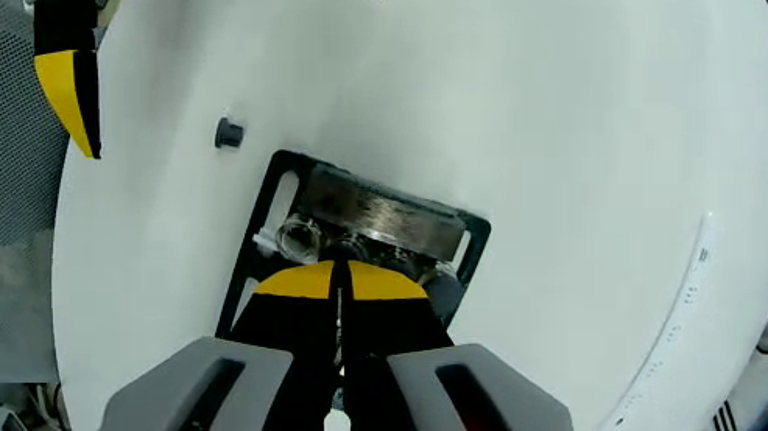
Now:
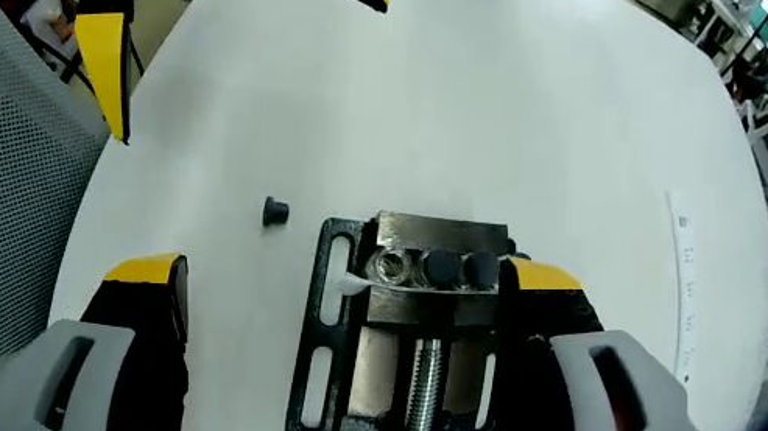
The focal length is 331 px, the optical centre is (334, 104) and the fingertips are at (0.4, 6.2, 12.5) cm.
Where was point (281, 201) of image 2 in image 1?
[236, 124]
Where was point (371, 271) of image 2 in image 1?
[279, 238]
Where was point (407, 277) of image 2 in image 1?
[316, 255]
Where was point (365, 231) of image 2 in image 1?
[309, 177]
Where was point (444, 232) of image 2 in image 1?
[383, 214]
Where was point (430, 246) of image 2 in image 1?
[359, 226]
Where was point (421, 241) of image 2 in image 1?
[350, 218]
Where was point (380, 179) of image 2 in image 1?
[367, 125]
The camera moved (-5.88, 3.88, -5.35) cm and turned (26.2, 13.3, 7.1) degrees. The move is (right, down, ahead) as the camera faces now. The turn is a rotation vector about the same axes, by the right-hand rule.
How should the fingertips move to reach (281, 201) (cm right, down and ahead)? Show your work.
In image 1: (236, 124)
Lens distortion: small
Corrected for the turn = (236, 124) rotated by (-26.2, -13.3, -7.1) degrees = (133, 329)
Disparity in x = 133 - 281 = -148 px
Pixels from centre = 133 - 334 = -201 px
Depth = (focal length * move right - pixels from centre * move ahead) / disparity = (331 * (-5.88) - (-201) * (-5.35)) / (-148) = (-1946.28 - 1075.35) / (-148) = -3021.63 / (-148) = 20.4 cm
Right of the camera: about -3.4 cm
Down from the camera: about 6.3 cm
From the fingertips = (right, down, depth) - fingertips = (-3.4, 6.3, 20.4) - (0.4, 6.2, 12.5) = (-3.8, 0.1, 7.9) cm
Between the fingers? no
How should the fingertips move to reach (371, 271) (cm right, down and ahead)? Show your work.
In image 1: (279, 238)
Lens distortion: noticeable, but triangulation still works here
Corrected for the turn = (279, 238) rotated by (-26.2, -13.3, -7.1) degrees = (191, 517)
Disparity in y = 517 - 271 = 246 px
Pixels from centre = 517 - 104 = 413 px
Depth = (focal length * move down - pixels from centre * move ahead) / disparity = (331 * 3.88 - 413 * (-5.35)) / 246 = (1284.28 - (-2209.55)) / 246 = 3493.83 / 246 = 14.2 cm
Right of the camera: about 1.8 cm
Down from the camera: about 7.9 cm
From the fingertips = (right, down, depth) - fingertips = (1.8, 7.9, 14.2) - (0.4, 6.2, 12.5) = (1.4, 1.7, 1.7) cm
Between the fingers? no
